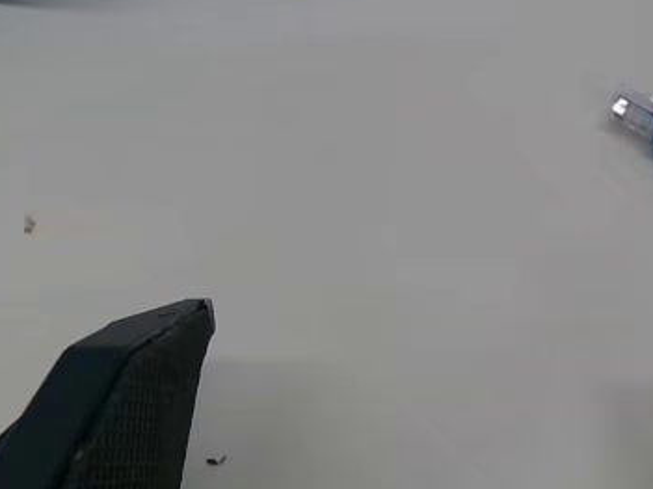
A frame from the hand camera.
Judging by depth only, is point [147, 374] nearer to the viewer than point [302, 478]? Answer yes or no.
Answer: Yes.
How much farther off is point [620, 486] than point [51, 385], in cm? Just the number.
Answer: 3.8
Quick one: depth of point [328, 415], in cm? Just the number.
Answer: 11.6
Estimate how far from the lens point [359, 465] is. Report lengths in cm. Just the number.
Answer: 11.1
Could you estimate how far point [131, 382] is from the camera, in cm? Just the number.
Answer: 7.5
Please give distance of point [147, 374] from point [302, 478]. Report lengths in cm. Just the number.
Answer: 3.7
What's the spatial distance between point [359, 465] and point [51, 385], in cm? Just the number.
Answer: 5.4
